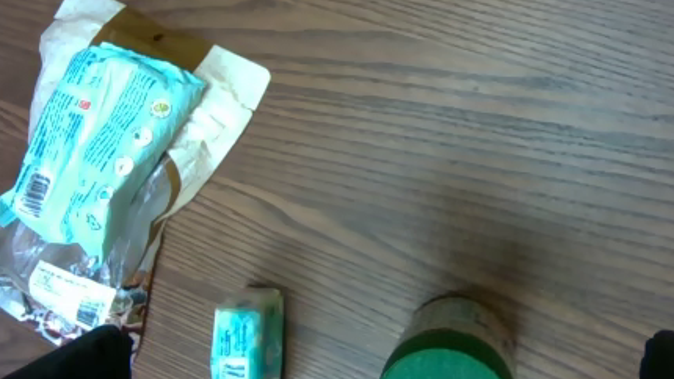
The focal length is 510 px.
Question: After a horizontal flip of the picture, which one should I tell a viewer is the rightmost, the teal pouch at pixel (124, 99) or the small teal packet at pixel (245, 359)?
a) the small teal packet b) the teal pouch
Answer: b

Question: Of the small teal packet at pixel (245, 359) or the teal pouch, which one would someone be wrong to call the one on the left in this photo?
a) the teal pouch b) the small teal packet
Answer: b

